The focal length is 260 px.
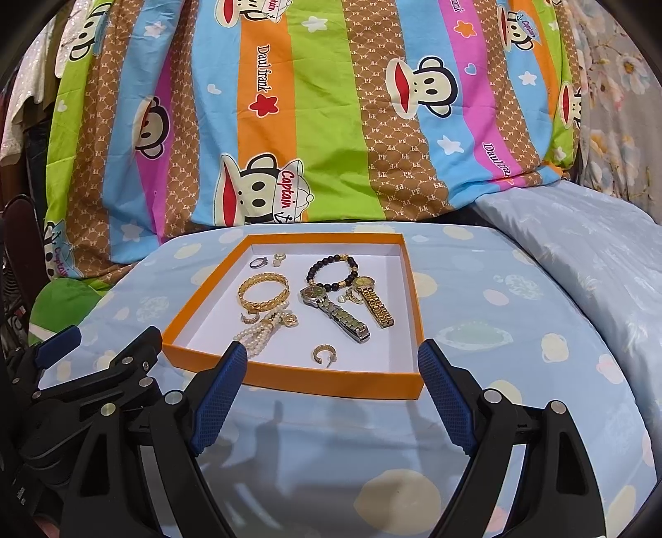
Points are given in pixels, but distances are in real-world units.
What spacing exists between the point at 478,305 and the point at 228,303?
26.3 centimetres

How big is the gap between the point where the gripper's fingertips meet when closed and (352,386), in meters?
0.043

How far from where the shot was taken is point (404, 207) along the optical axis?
0.485m

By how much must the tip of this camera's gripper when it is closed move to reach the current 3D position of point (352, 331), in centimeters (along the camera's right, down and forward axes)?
(1.6, 0.8, 8.1)

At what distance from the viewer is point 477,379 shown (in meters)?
0.160

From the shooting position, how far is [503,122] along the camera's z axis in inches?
19.66

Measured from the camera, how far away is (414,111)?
494mm

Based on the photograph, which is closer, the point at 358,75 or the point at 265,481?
the point at 265,481

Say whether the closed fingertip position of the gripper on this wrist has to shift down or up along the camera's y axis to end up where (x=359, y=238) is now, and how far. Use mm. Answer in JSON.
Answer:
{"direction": "up", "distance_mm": 87}

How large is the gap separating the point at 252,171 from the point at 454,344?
481 mm

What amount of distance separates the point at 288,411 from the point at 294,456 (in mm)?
34

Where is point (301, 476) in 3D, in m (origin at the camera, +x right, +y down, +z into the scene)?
(-0.018, 0.117, 0.117)

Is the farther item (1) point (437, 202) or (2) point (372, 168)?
(2) point (372, 168)

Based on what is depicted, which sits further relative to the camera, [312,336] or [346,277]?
[346,277]

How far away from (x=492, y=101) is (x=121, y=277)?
1.076 metres

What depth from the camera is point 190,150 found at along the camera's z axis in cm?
50.7

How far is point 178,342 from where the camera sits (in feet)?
0.647

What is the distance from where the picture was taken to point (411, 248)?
33.6cm

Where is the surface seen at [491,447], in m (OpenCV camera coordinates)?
(0.040, 0.042, 0.044)

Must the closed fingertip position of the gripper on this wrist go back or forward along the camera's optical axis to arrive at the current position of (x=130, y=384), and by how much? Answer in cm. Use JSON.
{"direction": "back", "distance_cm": 5.1}

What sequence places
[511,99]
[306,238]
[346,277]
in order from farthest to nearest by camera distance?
[511,99], [306,238], [346,277]

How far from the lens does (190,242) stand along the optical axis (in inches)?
16.47

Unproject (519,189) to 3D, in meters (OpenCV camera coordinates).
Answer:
(0.421, -0.200, 0.439)

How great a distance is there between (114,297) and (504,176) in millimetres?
795

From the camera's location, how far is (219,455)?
0.127 m

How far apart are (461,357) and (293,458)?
146 mm

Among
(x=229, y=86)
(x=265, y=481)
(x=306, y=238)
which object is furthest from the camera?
(x=229, y=86)
